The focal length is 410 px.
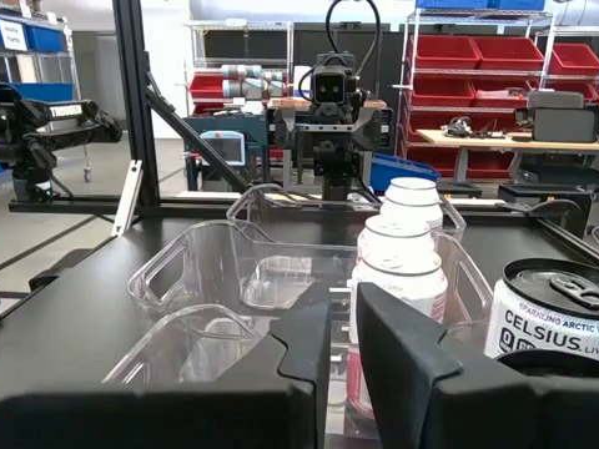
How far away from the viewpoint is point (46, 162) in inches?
31.67

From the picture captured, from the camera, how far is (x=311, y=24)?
3.830 meters

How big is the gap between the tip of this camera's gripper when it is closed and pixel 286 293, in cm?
37.1

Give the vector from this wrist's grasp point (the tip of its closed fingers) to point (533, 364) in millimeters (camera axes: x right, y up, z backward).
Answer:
(80, -36, -47)

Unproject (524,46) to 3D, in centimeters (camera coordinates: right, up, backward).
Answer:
(200.7, 158.3, -355.3)

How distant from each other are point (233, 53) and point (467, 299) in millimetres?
4054

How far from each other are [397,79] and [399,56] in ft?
0.655

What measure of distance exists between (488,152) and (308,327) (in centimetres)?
380.6

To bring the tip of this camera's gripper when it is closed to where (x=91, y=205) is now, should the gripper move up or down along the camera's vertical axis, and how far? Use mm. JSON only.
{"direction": "up", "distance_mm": 58}

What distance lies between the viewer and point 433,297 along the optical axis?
0.860 feet

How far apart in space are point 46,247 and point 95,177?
4.347ft

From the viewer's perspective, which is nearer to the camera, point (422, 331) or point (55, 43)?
point (422, 331)

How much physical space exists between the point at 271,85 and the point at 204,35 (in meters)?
1.209

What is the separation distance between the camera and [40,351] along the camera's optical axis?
38.9cm

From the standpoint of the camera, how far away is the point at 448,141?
2.873 m

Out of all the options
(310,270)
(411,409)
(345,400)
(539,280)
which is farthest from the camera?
(310,270)

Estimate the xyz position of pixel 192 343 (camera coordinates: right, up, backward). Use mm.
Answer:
(-103, -116, -392)

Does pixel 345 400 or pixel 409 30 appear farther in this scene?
pixel 409 30

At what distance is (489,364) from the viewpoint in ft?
0.208

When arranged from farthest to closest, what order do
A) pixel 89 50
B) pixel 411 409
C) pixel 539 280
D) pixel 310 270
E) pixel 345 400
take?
pixel 89 50 → pixel 310 270 → pixel 345 400 → pixel 539 280 → pixel 411 409

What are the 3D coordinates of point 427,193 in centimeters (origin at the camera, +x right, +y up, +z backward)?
(14.1, 3.4, -44.3)

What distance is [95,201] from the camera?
32.72 inches

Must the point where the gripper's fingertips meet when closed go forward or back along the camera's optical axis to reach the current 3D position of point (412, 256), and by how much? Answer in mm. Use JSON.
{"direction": "forward", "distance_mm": 177}

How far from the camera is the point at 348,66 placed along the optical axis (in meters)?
0.589

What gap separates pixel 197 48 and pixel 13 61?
5.285 feet

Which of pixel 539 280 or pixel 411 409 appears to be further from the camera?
pixel 539 280

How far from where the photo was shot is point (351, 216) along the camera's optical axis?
739mm
